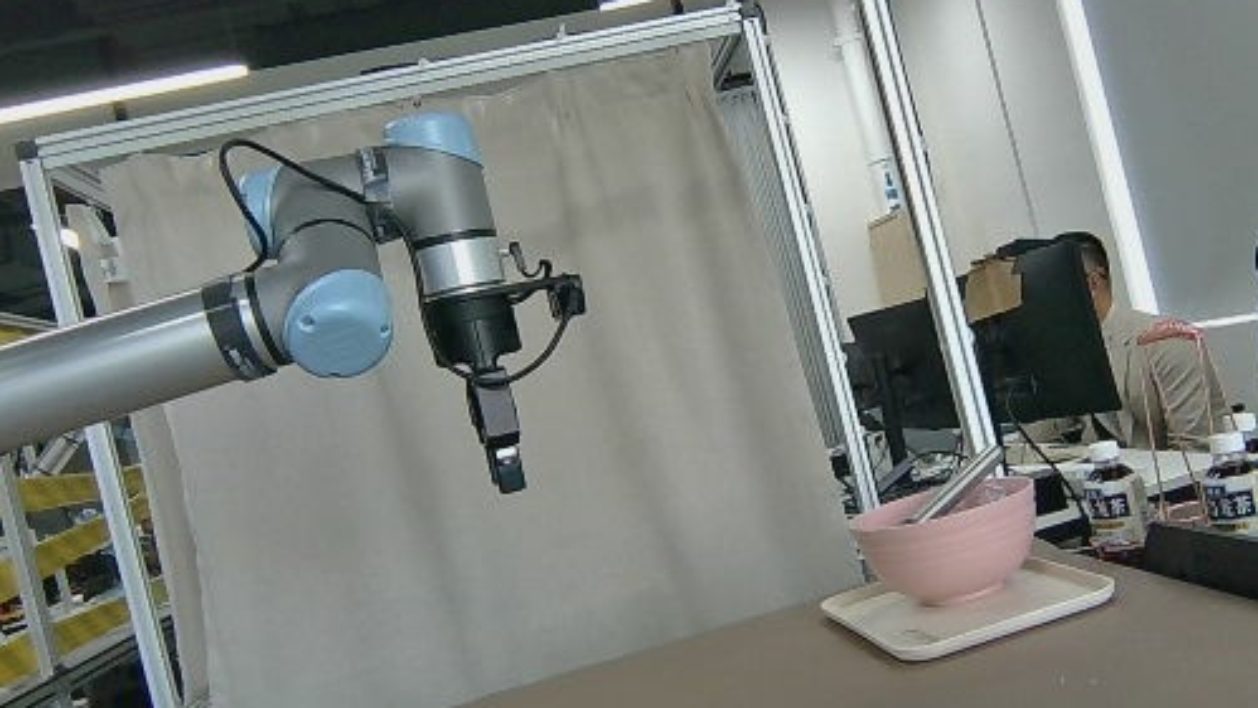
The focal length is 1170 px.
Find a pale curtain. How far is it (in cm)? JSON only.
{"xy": [664, 495], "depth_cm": 197.1}
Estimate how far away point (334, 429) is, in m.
1.887
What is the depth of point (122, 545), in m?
1.832
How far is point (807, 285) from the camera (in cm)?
206.1
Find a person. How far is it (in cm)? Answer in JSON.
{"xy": [1165, 374], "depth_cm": 292.1}
